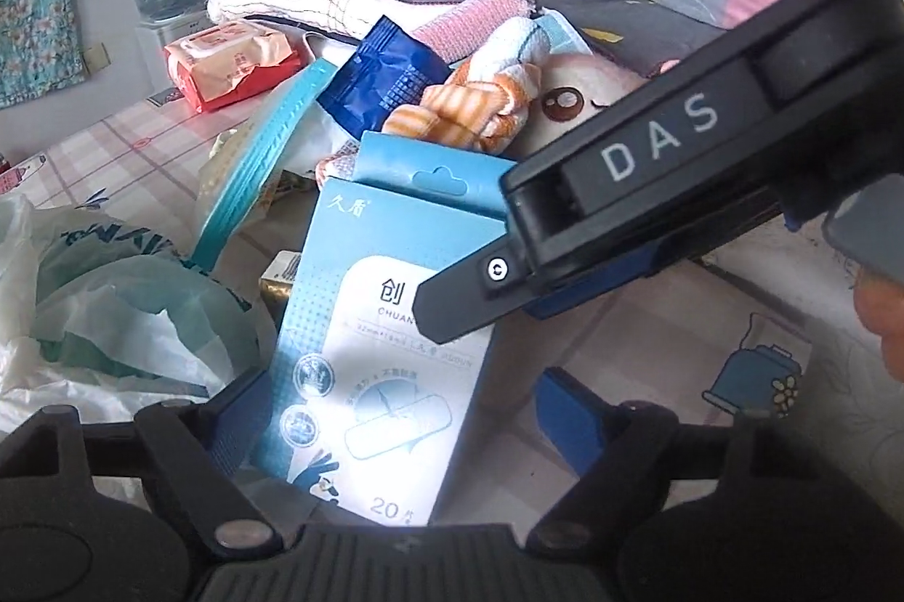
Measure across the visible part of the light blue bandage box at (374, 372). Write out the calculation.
Actual size ≈ 13.1 cm
Edges: (338, 503), (438, 145)
Apparent size = sqrt((438 - 338)^2 + (503 - 145)^2) = 372 px
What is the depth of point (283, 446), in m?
0.179
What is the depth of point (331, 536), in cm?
6.1
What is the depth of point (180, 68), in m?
0.501
